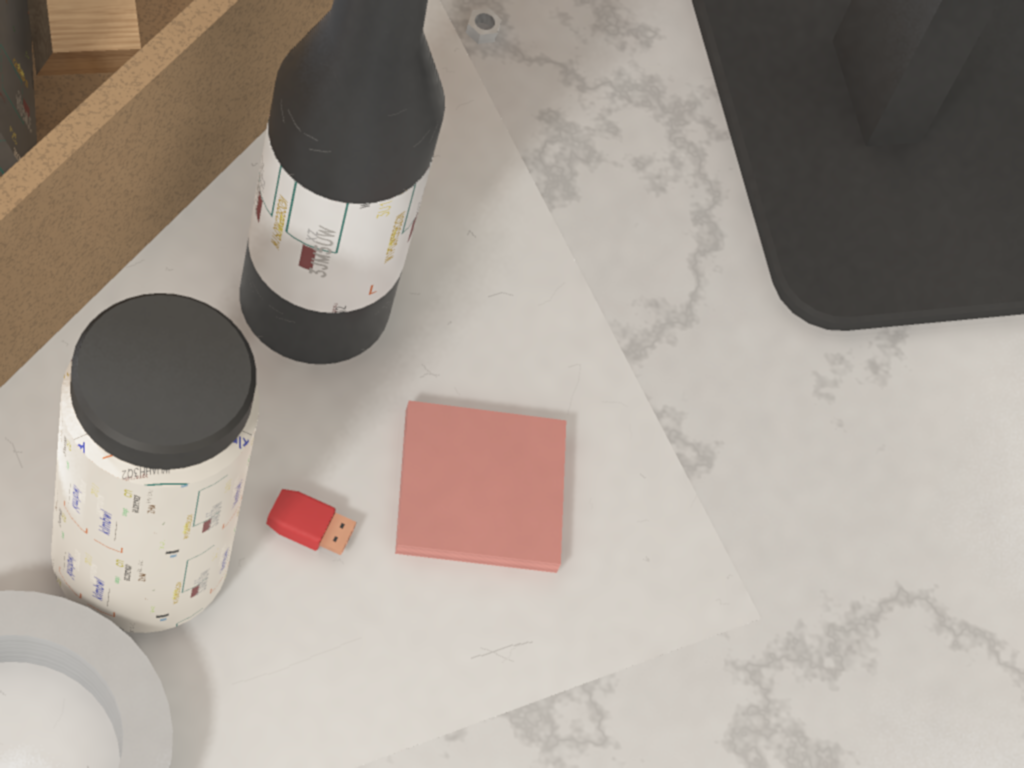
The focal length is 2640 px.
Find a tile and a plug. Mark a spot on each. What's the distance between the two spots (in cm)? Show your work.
Tile: pixel (481, 487), depth ≈ 100.2 cm
Plug: pixel (309, 522), depth ≈ 98.0 cm
Offset in the image plane ≈ 6.5 cm
Depth offset = 100.2 - 98.0 = 2.2 cm
Distance = √(offset in the image plane² + depth offset²) = √(6.5² + 2.2²) = 6.9 cm
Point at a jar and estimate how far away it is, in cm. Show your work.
Pixel: (152, 460)
Edge pixels: (57, 456), (247, 469)
Apparent size = √((247 - 57)² + (469 - 456)²) = 190 px
True size ≈ 6.3 cm
Distance = focal length · true size / apparent size = 2640 · 6.3 / 190 = 87.5 cm
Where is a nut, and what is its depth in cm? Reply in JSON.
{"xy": [486, 19], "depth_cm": 111.7}
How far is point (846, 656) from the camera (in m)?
1.004
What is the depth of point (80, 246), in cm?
97.3
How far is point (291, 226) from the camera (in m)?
0.949
